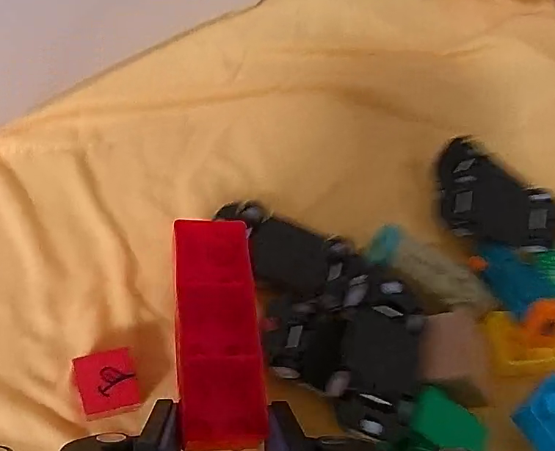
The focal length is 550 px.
Input: Tell me the distance between the point at (342,381) and the point at (191,350). (in cm) Round it. Number only.
Output: 5
Input: Say which is more distant from the camera: the point at (259,425) or the point at (379,253).
Output: point at (379,253)
Input: Quick one: the point at (191,350) nearer the lens than the point at (87,130)? True or false?
Output: true
Input: Which one is more distant from the lens: the point at (201,340) or the point at (518,294)?
Output: point at (518,294)
Input: Is it more than 35 centimetres from the camera to the point at (342,381)? True or false?
Output: false
Input: Estimate the true distance between the point at (201,340) and the point at (87,130). (in cm) Round it. Number only.
Output: 12
Input: distance the point at (259,425) and the point at (518,294)
(in cm) Round it. Number only.
Output: 14
